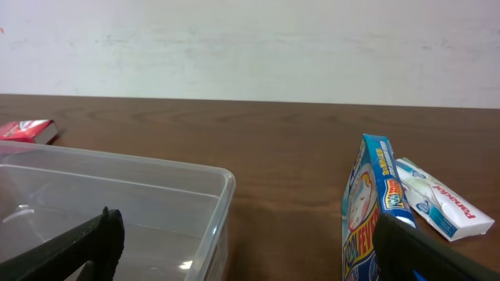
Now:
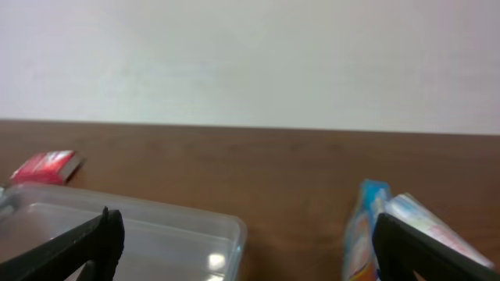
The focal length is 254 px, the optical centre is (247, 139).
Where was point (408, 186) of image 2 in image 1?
[406, 153]
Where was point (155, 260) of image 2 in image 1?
[136, 224]
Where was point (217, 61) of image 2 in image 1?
[207, 28]
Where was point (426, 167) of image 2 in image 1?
[424, 136]
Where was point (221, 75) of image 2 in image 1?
[211, 43]
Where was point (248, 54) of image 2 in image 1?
[239, 20]
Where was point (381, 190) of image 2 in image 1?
[382, 143]
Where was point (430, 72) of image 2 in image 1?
[429, 41]
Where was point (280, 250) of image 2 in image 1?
[272, 214]
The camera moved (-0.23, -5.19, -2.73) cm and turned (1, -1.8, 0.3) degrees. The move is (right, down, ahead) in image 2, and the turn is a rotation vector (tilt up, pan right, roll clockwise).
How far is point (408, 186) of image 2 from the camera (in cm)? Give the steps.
Same point in image 1: (406, 153)
Lens distortion: small
Without the rotation = (406, 153) rotated by (-1, 1.8, -0.3) degrees = (418, 157)
Shift in y = 157 − 186 = -29 px
Pixels from centre = 157 − 139 = 18 px
Depth = (focal length × move down − pixels from centre × move ahead) / shift = (254 × (-5.19) − 18 × (-2.73)) / (-29) = (-1318.26 − (-49.14)) / (-29) = -1269.12 / (-29) = 43.8 cm
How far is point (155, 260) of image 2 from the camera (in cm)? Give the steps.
Same point in image 1: (136, 224)
Lens distortion: small
Without the rotation = (136, 224) rotated by (-1, 1.8, -0.3) degrees = (145, 228)
Shift in y = 228 − 260 = -32 px
Pixels from centre = 228 − 139 = 89 px
Depth = (focal length × move down − pixels from centre × move ahead) / shift = (254 × (-5.19) − 89 × (-2.73)) / (-32) = (-1318.26 − (-242.97)) / (-32) = -1075.29 / (-32) = 33.6 cm
